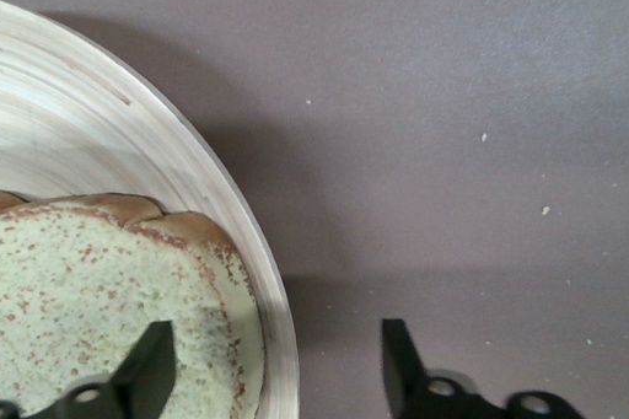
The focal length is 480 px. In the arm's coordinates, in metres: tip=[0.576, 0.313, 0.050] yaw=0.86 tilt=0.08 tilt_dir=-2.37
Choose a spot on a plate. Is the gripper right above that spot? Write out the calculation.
Plate: pixel (26, 111)
Spot straight below the gripper: (280, 329)
Offset right in the image ≈ -0.103 m
Offset up in the image ≈ 0.079 m
Image right, in the arm's axes = (cos(yaw), sin(yaw)) = (cos(0.86), sin(0.86)) = (0.652, 0.758)
Image up, in the arm's axes = (-sin(yaw), cos(yaw)) = (-0.758, 0.652)
Move = offset right × image right + offset up × image up = -0.103 × (0.652, 0.758) + 0.079 × (-0.758, 0.652) = (-0.127, -0.027) m
Goal = tip + move = (0.576, 0.313) + (-0.127, -0.027) = (0.449, 0.286) m
Distance to move = √((-0.127)² + (-0.027)²) = 0.130 m
Lined up (within 0.02 m)? 0.130 ≥ 0.02, so no
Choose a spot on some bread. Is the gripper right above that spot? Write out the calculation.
Bread: pixel (44, 289)
Spot straight below the gripper: (280, 329)
Offset right in the image ≈ -0.084 m
Offset up in the image ≈ 0.016 m
Image right, in the arm's axes = (cos(yaw), sin(yaw)) = (cos(0.86), sin(0.86)) = (0.652, 0.758)
Image up, in the arm's axes = (-sin(yaw), cos(yaw)) = (-0.758, 0.652)
Move = offset right × image right + offset up × image up = -0.084 × (0.652, 0.758) + 0.016 × (-0.758, 0.652) = (-0.067, -0.053) m
Goal = tip + move = (0.576, 0.313) + (-0.067, -0.053) = (0.509, 0.260) m
Distance to move = √((-0.067)² + (-0.053)²) = 0.085 m
Lined up (within 0.02 m)? 0.085 ≥ 0.02, so no
